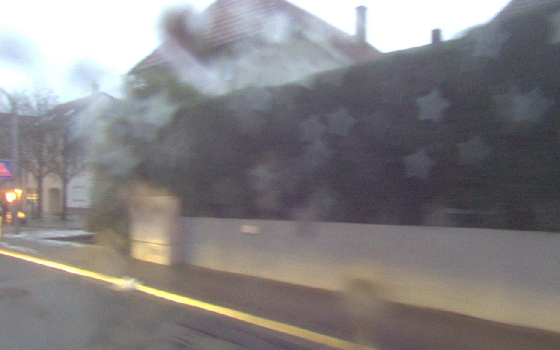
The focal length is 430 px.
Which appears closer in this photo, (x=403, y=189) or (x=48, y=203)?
(x=403, y=189)

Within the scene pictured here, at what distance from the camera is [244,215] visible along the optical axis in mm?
7529

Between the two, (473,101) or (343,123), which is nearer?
(473,101)

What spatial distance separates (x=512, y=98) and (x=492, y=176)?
2.65 ft

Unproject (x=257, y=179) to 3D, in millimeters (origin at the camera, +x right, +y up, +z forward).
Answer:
(-371, -72, 7176)

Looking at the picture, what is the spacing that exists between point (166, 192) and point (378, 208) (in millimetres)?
5332

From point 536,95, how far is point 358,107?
6.89ft

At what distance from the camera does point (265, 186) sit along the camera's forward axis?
6.99 metres

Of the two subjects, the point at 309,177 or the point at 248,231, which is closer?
the point at 309,177

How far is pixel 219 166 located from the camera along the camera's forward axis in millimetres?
7749

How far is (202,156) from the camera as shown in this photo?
26.5ft

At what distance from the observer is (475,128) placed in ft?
14.9

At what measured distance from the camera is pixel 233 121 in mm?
7357

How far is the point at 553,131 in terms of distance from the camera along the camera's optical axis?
399 cm

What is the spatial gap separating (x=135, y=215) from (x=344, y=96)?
6.08 m

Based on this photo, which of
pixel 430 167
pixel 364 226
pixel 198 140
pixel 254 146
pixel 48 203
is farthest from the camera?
pixel 48 203

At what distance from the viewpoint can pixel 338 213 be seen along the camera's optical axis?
602 cm

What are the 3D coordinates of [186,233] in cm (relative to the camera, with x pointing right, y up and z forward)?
(-192, -118, 880)

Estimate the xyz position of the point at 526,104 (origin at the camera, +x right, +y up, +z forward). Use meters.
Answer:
(2.40, 0.67, 4.11)

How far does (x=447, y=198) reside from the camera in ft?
16.0

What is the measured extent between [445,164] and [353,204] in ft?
4.65

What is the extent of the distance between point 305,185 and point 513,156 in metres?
2.92

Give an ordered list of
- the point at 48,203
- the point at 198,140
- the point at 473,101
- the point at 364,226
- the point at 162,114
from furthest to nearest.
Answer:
the point at 48,203 → the point at 162,114 → the point at 198,140 → the point at 364,226 → the point at 473,101
